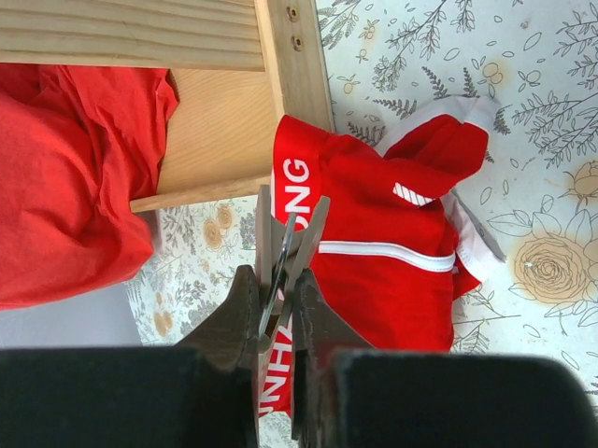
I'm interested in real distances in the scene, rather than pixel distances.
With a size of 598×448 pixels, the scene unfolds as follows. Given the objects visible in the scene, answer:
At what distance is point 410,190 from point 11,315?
0.734 metres

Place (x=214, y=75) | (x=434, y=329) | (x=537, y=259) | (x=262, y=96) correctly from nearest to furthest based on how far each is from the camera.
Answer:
1. (x=537, y=259)
2. (x=434, y=329)
3. (x=262, y=96)
4. (x=214, y=75)

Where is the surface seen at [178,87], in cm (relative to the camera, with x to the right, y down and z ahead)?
(-14.4, -16.4, 48.0)

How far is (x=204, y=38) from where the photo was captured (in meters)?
0.270

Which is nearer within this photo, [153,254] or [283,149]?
[283,149]

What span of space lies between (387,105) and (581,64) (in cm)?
11.8

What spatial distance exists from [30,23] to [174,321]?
522 mm

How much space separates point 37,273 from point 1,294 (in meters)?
0.049

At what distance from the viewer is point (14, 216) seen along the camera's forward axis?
528 mm

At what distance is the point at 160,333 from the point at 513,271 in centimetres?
60.4

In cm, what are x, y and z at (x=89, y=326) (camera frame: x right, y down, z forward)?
(-40.3, 19.6, 75.3)

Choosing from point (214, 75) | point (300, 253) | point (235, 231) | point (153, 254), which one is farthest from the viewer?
point (153, 254)

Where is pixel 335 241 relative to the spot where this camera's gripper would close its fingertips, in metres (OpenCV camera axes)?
(0.032, -0.007, 0.128)

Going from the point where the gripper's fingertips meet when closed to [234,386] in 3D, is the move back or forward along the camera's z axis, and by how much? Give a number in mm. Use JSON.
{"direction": "back", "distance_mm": 105}

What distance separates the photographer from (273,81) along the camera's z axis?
0.301 metres

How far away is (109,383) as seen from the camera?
0.031m

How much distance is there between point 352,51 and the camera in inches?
12.26

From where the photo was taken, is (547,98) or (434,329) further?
(434,329)

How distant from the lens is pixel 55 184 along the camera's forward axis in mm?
550

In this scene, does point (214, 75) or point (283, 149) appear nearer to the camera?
point (283, 149)

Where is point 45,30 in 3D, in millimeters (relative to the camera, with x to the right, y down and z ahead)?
(-133, -101, 205)

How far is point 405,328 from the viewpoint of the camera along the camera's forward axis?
0.279 m

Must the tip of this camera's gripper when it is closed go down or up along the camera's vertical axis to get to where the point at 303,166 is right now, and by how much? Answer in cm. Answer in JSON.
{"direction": "up", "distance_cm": 5.8}

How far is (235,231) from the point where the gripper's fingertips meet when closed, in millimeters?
327

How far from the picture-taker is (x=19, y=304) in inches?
20.41

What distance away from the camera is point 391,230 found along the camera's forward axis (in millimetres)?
256

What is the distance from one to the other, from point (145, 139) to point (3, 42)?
0.354m
